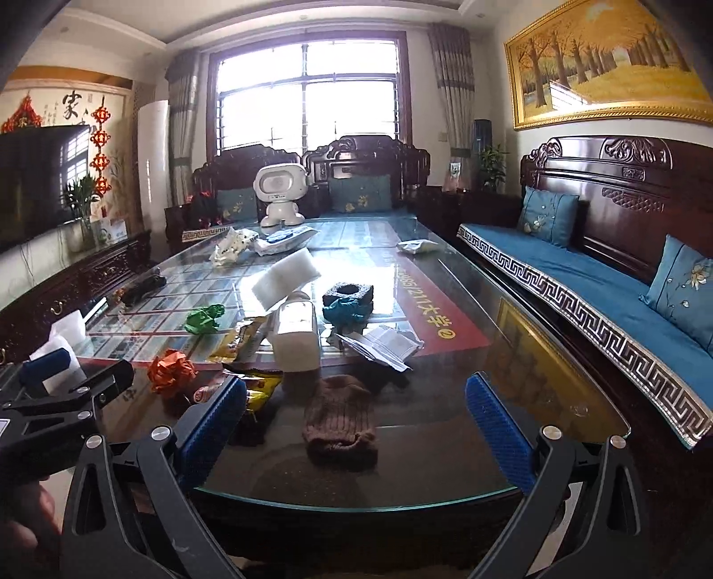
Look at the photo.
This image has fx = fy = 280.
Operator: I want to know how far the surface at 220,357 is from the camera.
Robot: Looks like 28.7 centimeters.
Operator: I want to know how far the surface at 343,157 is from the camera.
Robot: Looks like 219.7 centimeters.
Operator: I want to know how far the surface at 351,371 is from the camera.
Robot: Looks like 30.0 centimeters.
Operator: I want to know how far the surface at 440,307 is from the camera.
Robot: Looks like 43.5 centimeters.
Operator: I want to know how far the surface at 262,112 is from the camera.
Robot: Looks like 213.9 centimeters.
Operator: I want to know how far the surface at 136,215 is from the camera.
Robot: Looks like 198.0 centimeters.
